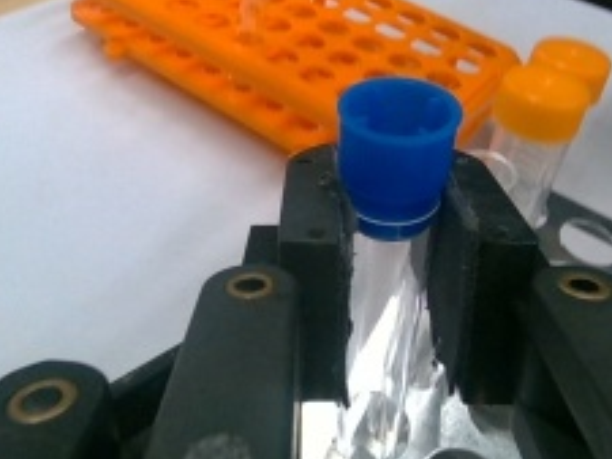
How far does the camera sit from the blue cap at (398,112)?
About 3.6 in.

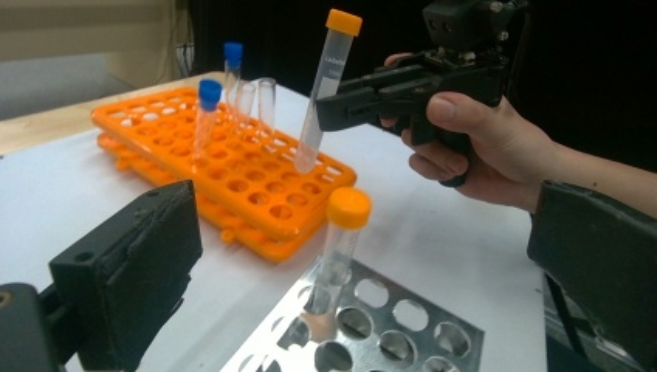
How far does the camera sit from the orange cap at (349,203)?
About 6.2 in.

